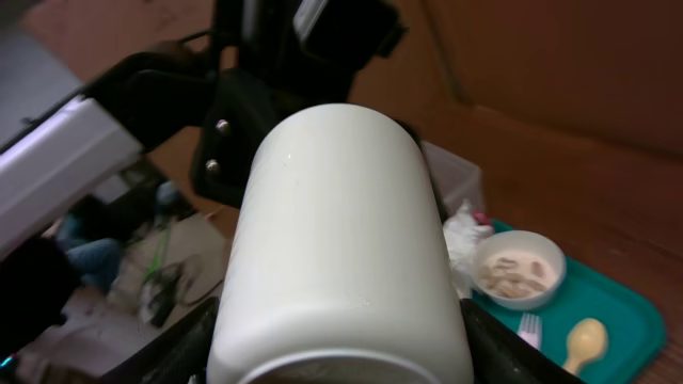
If you measured straight from point (610, 138) to point (169, 277) with a ruler, what would you get? (Unit: cm) Digits only.
Answer:
265.8
What depth would a depth sensor at the camera report for point (172, 256)? (Unit: cm) Digits only.
Answer:
273.8
Measure the straight-line distance from point (609, 244) to point (168, 165). (Unit: cm) Digits only.
Answer:
88.3
Is point (610, 138) located more distant from the camera compared to point (168, 165)? True or false?
Answer:
false
